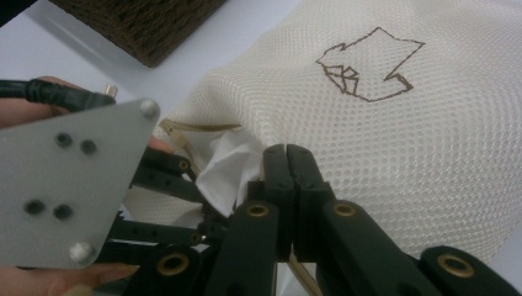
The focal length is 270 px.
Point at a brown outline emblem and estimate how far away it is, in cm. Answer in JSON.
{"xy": [369, 65], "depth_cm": 18.8}
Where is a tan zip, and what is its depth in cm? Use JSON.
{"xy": [179, 135], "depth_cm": 20.5}
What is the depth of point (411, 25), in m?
0.218
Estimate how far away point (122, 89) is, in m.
0.309
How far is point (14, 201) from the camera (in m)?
0.075
